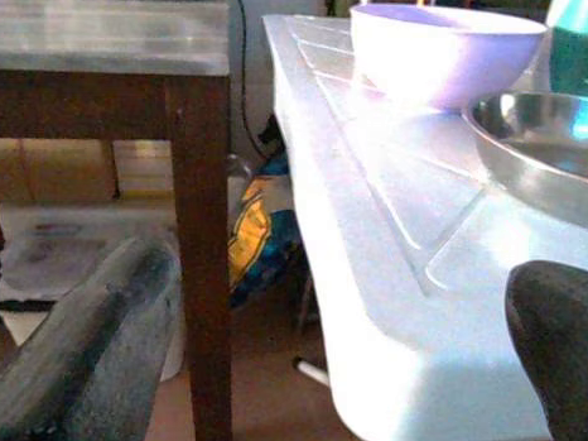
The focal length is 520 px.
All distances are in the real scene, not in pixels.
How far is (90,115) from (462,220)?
0.43 m

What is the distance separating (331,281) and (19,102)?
17.69 inches

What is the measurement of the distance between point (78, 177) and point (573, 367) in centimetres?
105.9

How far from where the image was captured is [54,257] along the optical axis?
36.75 inches

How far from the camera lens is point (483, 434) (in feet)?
0.55

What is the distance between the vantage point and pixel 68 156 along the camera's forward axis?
99.7 centimetres

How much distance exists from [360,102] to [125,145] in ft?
2.41

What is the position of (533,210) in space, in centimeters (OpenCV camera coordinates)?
(11.5, -0.5, 24.2)

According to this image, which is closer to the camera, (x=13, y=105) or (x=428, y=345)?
(x=428, y=345)

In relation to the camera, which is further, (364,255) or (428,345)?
(364,255)

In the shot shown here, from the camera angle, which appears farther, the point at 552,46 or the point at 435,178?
the point at 552,46

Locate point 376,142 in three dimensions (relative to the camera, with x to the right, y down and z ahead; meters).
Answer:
(0.051, -0.048, 0.317)

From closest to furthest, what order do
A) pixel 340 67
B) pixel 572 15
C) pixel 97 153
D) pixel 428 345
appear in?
1. pixel 428 345
2. pixel 572 15
3. pixel 340 67
4. pixel 97 153

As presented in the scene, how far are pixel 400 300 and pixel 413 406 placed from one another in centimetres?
3.4

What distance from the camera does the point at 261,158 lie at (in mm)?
1238

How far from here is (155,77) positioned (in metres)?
0.52

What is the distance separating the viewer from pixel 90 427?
0.06m

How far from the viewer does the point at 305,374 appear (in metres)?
1.04

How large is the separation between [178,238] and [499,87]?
39.8cm

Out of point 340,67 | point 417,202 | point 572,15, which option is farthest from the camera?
point 340,67

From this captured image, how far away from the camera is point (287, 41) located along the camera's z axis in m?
0.60

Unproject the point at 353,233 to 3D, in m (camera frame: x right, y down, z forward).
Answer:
(0.025, 0.005, 0.214)

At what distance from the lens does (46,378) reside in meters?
0.06
